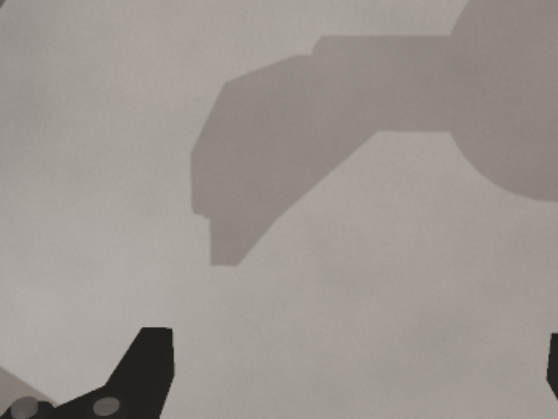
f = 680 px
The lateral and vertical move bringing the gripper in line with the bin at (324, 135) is 0.8 cm left and 4.5 cm up.
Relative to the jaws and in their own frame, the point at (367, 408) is 0.4 cm right, 3.5 cm down and 2.7 cm forward.
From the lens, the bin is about 17.3 cm away.
